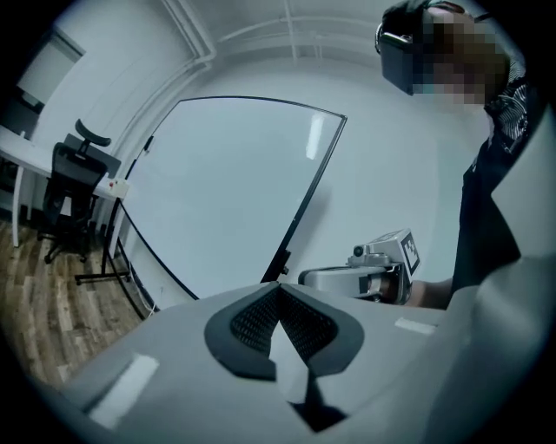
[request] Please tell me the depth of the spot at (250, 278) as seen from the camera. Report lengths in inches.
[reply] Depth: 15.8in.
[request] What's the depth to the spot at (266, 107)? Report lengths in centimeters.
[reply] I'd estimate 52.0cm.
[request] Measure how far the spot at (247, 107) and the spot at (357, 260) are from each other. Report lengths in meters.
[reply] roughly 0.791m
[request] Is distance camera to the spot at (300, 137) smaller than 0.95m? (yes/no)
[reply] Yes.
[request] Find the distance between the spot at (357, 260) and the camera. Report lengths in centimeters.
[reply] Depth: 20.5cm.
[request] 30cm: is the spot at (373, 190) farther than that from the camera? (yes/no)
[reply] Yes.
